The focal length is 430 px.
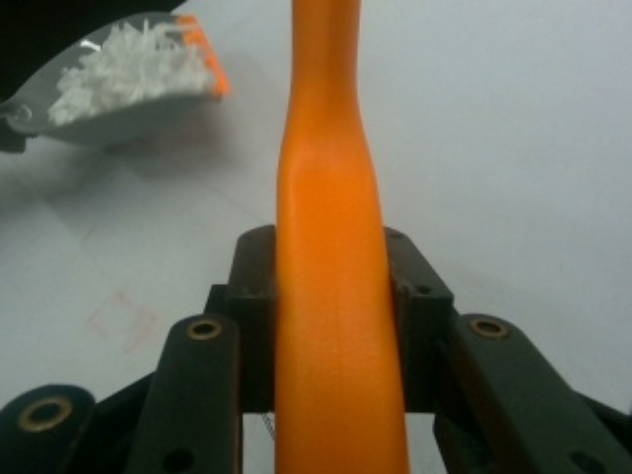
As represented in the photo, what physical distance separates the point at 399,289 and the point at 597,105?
24.5 cm

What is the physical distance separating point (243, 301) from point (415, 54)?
314 millimetres

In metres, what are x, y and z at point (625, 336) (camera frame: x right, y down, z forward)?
(0.123, 0.040, 0.180)

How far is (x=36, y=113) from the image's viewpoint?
0.284m

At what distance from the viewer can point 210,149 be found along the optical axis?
1.077 ft

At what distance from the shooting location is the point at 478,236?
0.224 m

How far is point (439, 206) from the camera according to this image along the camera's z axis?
0.793ft

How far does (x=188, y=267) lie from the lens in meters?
0.257

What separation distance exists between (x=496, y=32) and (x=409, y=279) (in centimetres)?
31.1

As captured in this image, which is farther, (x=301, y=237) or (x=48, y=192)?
(x=48, y=192)

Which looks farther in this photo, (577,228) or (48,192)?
(48,192)

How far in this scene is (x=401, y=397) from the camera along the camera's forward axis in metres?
0.076

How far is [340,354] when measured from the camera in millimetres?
75

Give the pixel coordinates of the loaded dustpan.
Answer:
(123, 76)

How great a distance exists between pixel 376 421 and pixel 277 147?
0.851 ft

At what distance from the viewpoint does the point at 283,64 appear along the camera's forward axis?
375 mm

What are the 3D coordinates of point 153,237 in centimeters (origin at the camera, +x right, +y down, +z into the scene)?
(-11.0, 0.1, 28.1)

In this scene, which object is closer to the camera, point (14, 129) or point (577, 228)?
point (577, 228)

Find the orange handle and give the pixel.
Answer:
(336, 297)
